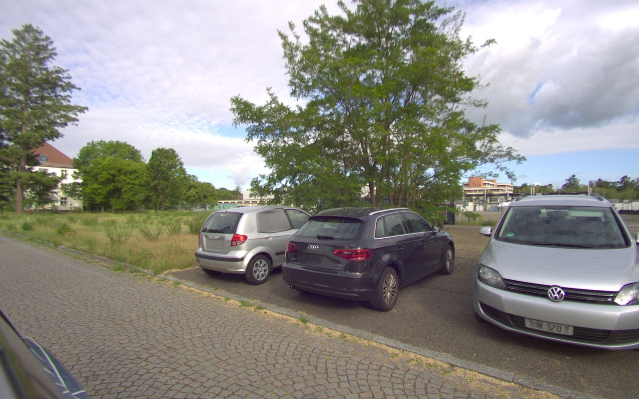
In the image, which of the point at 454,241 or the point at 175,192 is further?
the point at 175,192

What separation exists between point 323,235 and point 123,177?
6845 cm

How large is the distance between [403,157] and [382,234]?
642 cm

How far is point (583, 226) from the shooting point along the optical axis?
4.82 meters

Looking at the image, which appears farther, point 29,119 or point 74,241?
point 29,119

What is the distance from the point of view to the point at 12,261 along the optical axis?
8828mm

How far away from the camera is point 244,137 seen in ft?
34.6

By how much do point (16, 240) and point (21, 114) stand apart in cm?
4963

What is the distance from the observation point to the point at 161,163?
182 ft

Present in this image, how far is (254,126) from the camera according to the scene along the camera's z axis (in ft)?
36.8

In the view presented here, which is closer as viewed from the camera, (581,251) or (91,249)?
(581,251)

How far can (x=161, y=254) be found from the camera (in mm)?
9047

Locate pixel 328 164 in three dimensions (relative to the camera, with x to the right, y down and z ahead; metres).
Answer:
(0.44, -1.06, 10.54)

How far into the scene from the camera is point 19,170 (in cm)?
5185

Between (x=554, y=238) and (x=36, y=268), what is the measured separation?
10467 mm

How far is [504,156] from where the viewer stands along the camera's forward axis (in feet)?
45.0

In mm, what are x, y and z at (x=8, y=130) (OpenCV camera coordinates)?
(-49011, -10503, 53084)

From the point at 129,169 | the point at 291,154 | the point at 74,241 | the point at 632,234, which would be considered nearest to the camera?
the point at 632,234

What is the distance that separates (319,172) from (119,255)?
6.16m

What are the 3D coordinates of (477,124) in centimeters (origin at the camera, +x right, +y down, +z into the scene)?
(752, -331, 1534)

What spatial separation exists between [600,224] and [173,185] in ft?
191

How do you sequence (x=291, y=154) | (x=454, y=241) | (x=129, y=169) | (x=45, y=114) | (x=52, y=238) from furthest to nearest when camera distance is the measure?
(x=129, y=169)
(x=45, y=114)
(x=52, y=238)
(x=291, y=154)
(x=454, y=241)

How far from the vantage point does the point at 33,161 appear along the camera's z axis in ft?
176
